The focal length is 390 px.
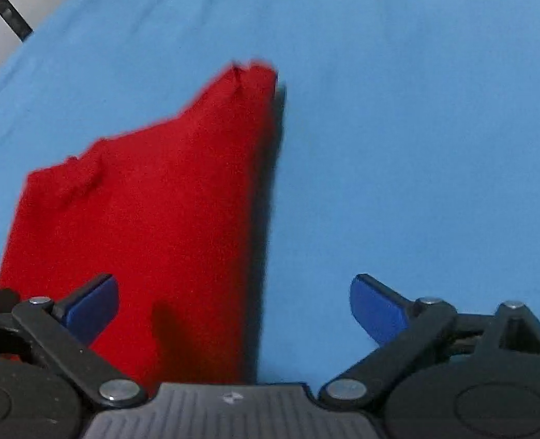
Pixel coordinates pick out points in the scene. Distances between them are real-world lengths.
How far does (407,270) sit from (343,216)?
4.7cm

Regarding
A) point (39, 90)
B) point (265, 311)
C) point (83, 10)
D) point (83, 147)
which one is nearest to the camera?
point (265, 311)

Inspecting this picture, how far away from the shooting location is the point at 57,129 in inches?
15.46

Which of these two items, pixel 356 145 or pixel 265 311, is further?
pixel 356 145

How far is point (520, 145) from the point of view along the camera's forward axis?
0.184 metres

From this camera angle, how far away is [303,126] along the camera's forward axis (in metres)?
0.254

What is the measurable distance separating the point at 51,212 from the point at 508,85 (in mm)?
322

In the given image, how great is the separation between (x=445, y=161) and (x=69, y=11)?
0.867m

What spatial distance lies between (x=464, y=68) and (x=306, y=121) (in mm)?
121

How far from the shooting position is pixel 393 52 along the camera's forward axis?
0.266m

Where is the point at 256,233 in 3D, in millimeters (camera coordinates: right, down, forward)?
(-7, 8, 214)

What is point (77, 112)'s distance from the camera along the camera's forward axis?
39.7 centimetres

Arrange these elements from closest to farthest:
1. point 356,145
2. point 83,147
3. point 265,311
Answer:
point 265,311 < point 356,145 < point 83,147

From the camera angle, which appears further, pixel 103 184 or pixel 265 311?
pixel 103 184

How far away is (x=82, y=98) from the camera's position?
1.354ft

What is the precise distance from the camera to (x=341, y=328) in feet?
0.555

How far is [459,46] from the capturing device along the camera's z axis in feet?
0.798

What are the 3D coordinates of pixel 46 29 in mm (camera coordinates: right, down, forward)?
(-490, -424, 684)

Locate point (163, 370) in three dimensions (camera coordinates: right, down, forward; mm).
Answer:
(-45, 66, 154)

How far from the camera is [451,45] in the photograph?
0.810 feet

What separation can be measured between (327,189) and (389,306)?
115 mm

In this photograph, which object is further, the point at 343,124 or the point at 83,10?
the point at 83,10

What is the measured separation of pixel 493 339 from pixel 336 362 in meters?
0.095
